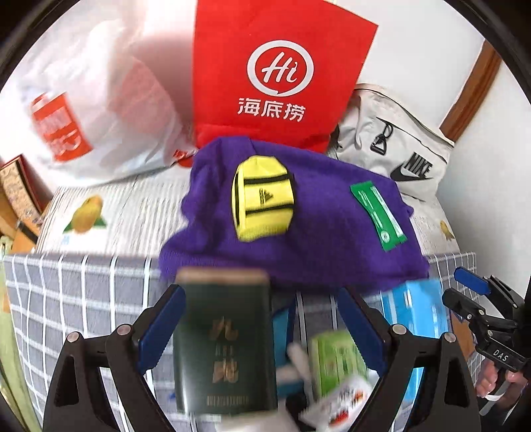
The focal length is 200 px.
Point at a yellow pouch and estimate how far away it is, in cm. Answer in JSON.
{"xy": [262, 191], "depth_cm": 25.9}
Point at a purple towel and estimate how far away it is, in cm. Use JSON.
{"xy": [331, 245], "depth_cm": 26.0}
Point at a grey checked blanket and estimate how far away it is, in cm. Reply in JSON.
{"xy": [118, 293], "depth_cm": 17.0}
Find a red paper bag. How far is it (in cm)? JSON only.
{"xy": [277, 68], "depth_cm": 19.7}
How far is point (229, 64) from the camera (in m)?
0.189
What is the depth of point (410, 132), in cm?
27.7
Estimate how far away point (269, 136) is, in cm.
29.7
